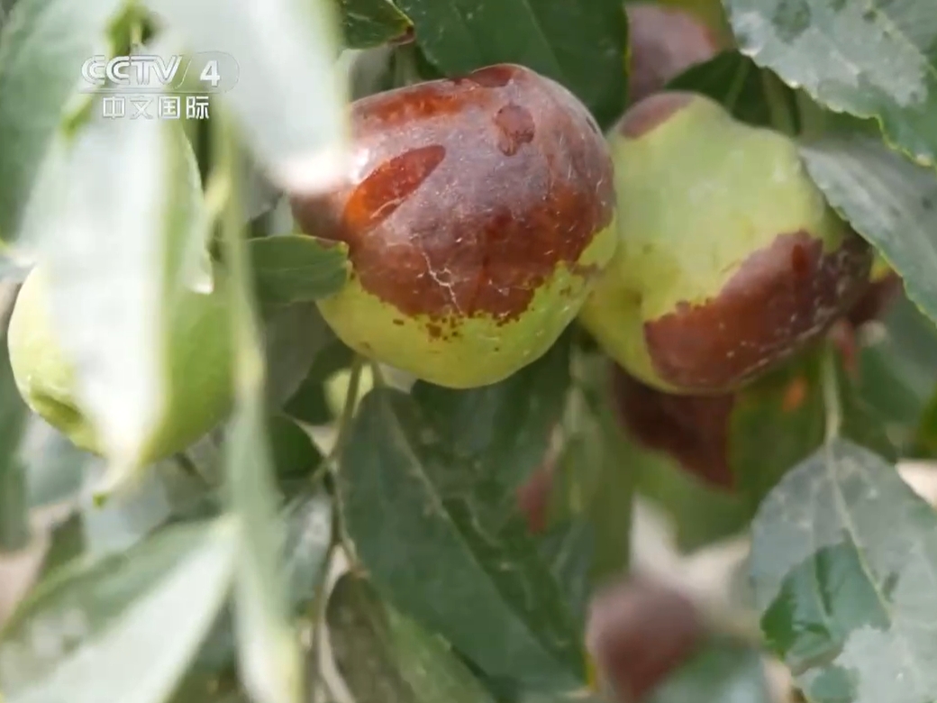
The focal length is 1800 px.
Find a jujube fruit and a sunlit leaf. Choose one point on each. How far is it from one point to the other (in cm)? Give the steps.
Jujube fruit: pixel (468, 225), depth: about 18.8 cm
Sunlit leaf: pixel (936, 287), depth: about 20.3 cm
Gap in the image plane: about 5.2 cm
Depth gap = 20.3 - 18.8 = 1.5 cm
Total distance = sqrt(gap in the image plane^2 + depth gap^2) = sqrt(5.2^2 + 1.5^2) = 5.4 cm
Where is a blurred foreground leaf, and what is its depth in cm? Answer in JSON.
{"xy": [454, 539], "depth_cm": 21.1}
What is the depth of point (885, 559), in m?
0.21
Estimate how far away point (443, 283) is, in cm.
18.9
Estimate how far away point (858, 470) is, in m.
0.22
